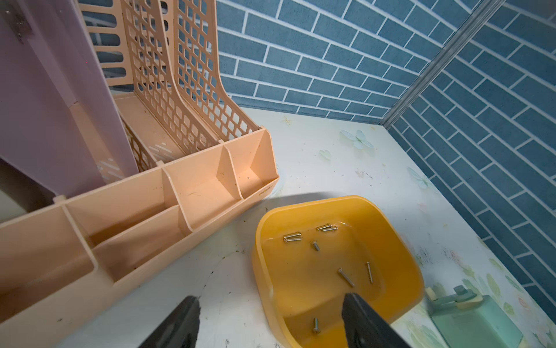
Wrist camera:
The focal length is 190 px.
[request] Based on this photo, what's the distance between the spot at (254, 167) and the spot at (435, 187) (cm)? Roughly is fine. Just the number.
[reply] 68
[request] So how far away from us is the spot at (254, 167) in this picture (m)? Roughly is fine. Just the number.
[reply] 0.36
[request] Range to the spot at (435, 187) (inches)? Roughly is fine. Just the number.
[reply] 27
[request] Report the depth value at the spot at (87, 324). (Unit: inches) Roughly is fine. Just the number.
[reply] 7
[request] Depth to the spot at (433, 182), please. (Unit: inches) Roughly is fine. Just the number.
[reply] 27
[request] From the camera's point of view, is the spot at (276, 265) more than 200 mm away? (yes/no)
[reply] yes
